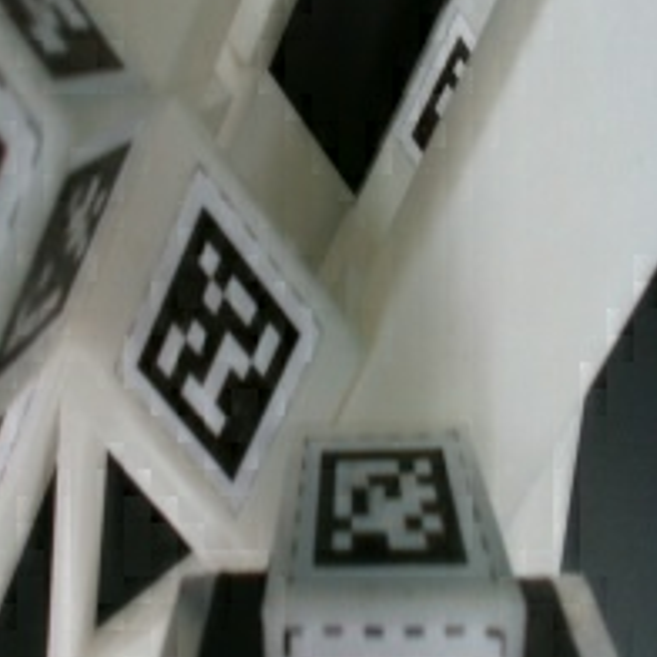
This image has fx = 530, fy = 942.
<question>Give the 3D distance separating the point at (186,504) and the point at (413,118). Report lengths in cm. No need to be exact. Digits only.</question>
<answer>9</answer>
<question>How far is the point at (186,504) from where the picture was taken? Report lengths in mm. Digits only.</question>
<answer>96</answer>
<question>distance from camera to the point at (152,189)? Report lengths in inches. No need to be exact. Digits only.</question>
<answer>3</answer>
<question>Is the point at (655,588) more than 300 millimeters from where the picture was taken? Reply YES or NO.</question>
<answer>NO</answer>
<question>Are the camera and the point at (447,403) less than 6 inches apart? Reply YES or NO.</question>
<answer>YES</answer>
